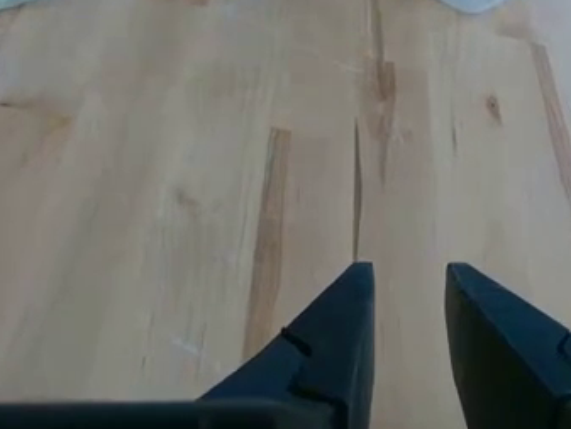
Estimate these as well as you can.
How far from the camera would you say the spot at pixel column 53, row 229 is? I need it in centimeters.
23.6

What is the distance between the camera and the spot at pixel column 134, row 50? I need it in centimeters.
29.2

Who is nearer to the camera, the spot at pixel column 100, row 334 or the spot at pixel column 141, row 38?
spot at pixel column 100, row 334

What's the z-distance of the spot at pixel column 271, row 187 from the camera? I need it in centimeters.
26.0

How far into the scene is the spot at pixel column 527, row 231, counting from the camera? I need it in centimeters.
26.6

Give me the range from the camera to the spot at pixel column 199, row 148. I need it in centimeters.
26.6

